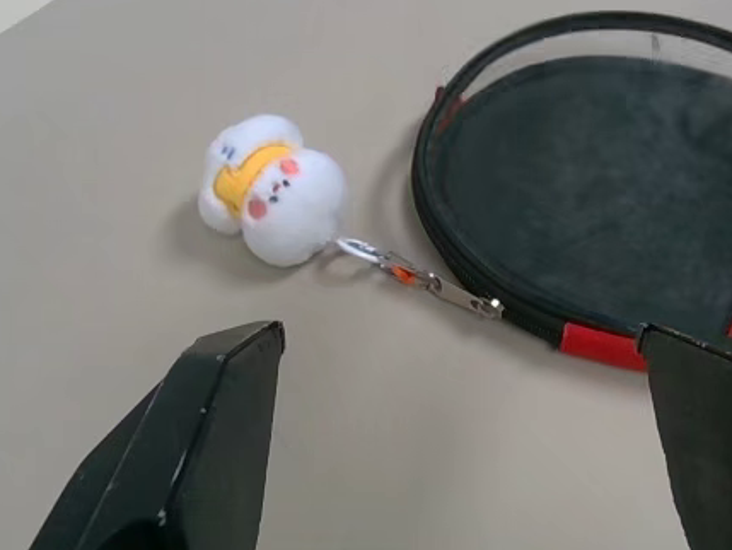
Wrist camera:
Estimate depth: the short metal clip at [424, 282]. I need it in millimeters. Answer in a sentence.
The z-distance from the camera to the short metal clip at [424, 282] is 251 millimetres.
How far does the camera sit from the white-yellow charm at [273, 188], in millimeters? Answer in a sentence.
The range from the camera to the white-yellow charm at [273, 188] is 242 millimetres.
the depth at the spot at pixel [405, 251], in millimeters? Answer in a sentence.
The z-distance from the camera to the spot at pixel [405, 251] is 265 millimetres.
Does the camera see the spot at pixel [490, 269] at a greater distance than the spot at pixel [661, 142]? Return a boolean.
False
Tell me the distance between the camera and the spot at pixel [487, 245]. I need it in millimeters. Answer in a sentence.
From the viewpoint of this photo, the spot at pixel [487, 245] is 242 millimetres away.
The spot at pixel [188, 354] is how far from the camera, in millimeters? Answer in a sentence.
From where the picture was taken, the spot at pixel [188, 354] is about 80 millimetres away.
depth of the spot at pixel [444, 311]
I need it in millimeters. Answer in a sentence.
The camera sees the spot at pixel [444, 311] at a depth of 252 millimetres.
